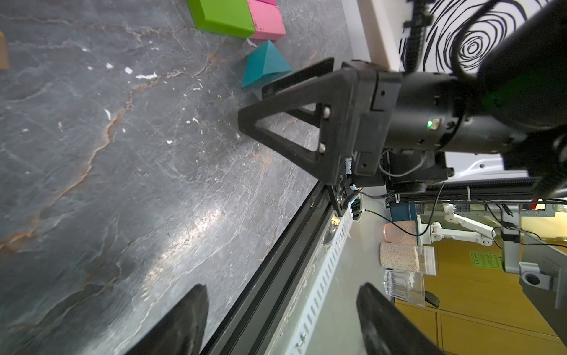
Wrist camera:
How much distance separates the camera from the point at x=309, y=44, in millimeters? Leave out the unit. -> 326
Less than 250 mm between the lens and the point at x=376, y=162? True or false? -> true
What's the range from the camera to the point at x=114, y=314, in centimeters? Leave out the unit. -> 10.9
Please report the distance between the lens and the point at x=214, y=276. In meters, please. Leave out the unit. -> 0.158
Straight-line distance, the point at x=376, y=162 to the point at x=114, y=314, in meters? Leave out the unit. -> 0.180
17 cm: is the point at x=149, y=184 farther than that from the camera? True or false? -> false
